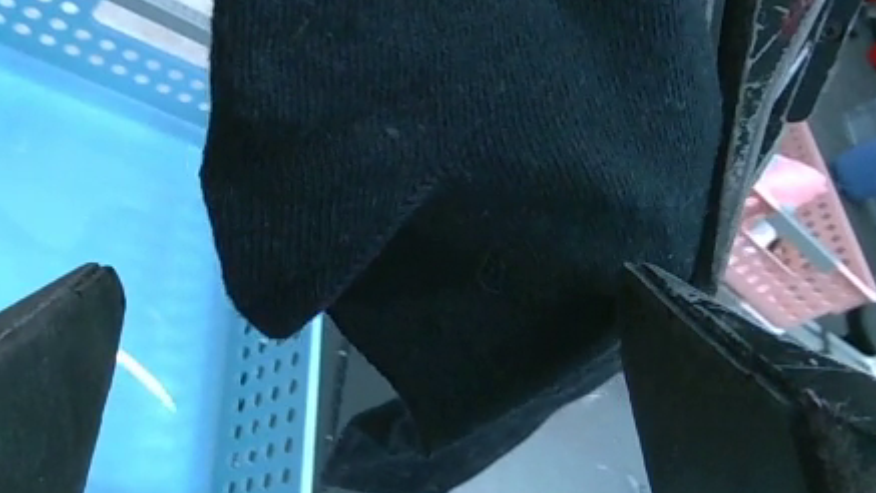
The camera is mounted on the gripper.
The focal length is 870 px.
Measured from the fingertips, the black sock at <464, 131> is 1.2 inches away.
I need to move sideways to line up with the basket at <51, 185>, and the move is 6.8 inches left.
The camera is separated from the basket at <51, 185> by 18.9 inches.
